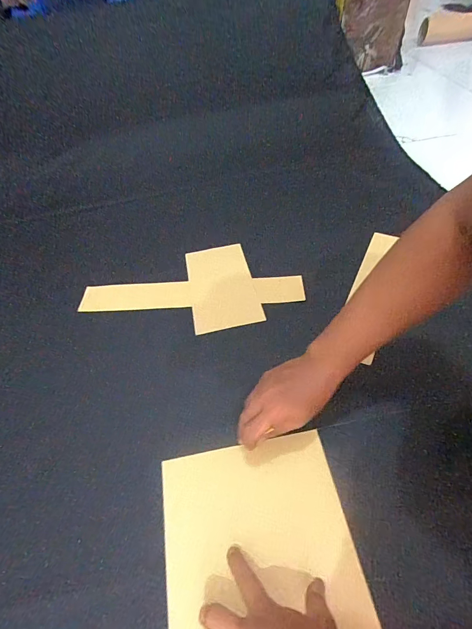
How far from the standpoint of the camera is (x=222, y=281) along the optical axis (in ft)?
2.092

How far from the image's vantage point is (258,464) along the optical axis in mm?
438

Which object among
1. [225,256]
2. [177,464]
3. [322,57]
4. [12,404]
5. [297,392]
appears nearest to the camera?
[297,392]

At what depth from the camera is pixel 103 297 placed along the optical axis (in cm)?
61.8

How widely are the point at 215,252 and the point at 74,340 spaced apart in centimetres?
32.0

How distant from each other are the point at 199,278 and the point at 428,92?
1.194 meters

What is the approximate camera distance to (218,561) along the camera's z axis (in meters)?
0.379

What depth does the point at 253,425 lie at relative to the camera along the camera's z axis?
1.276ft

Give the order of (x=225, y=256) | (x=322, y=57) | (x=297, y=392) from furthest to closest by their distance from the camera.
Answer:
(x=322, y=57)
(x=225, y=256)
(x=297, y=392)

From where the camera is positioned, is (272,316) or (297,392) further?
(272,316)

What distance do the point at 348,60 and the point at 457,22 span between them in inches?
23.29

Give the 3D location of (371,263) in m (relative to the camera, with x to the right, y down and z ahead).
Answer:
(0.279, -0.106, 0.669)

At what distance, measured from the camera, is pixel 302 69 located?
1.159 m

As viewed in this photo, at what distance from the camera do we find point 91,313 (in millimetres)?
616

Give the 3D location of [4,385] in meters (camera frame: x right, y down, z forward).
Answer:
(-0.390, 0.119, 0.546)

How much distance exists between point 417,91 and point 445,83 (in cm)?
10.9

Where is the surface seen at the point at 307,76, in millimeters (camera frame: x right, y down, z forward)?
(258, -863, 1178)

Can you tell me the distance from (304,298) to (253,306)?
0.313ft

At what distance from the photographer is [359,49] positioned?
3.696 feet

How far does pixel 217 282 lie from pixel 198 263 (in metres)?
0.061

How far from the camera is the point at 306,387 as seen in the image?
0.375 m

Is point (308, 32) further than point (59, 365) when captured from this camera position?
Yes

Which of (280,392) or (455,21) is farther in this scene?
(455,21)
